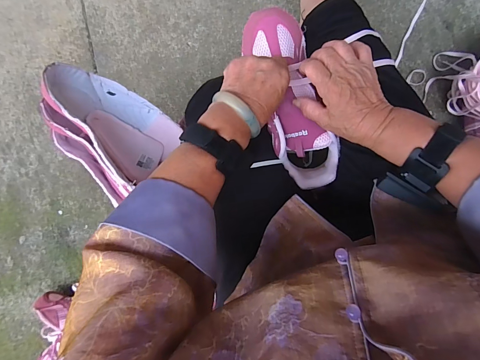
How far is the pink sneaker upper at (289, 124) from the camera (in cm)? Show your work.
Edge pixels: (282, 9), (302, 189)
Real span ~ 25.9 cm
Apparent span = sqrt((302 - 282)**2 + (189 - 9)**2) = 181 px
Focal length ~ 300 px
Depth = focal length * real span / apparent span = 300 * 25.9 / 181 = 42.9 cm
